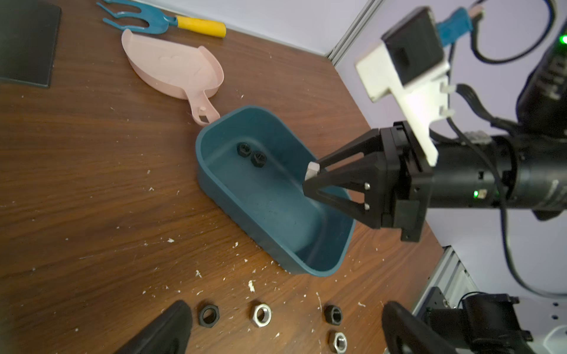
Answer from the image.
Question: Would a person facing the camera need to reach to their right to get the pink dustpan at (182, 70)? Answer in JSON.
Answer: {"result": "yes"}

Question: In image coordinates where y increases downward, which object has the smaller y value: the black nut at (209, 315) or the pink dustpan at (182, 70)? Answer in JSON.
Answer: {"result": "the pink dustpan"}

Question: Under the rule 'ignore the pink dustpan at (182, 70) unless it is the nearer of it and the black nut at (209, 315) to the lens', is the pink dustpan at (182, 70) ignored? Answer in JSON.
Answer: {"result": "yes"}

